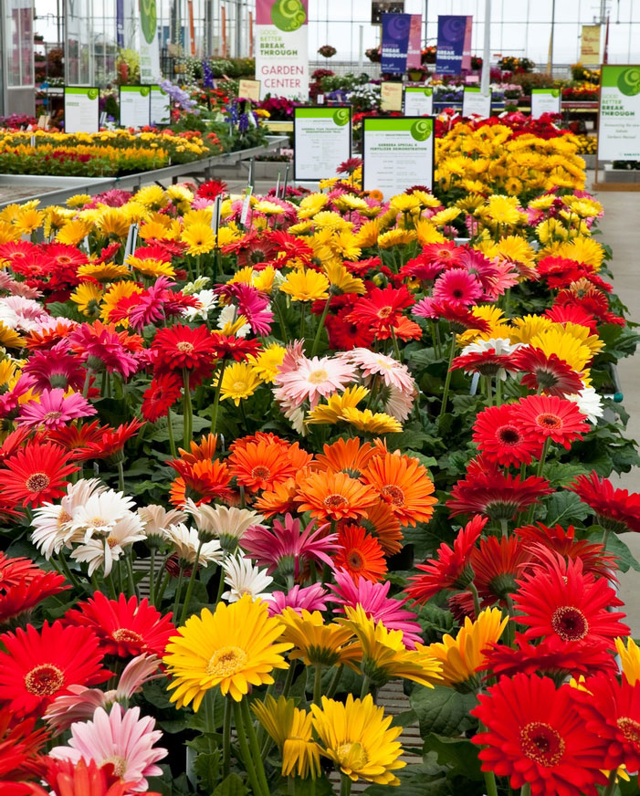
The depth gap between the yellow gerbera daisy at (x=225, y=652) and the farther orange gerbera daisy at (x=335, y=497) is 1 foot.
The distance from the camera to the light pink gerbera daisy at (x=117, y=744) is 4 feet.
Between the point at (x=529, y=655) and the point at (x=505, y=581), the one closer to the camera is the point at (x=529, y=655).
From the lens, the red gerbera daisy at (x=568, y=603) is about 4 feet away.
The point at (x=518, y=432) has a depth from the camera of 6 feet.
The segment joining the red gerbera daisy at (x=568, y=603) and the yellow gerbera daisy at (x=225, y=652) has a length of 1 foot.
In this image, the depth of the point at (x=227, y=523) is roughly 5 feet.
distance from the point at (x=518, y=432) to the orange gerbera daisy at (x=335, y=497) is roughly 1 foot
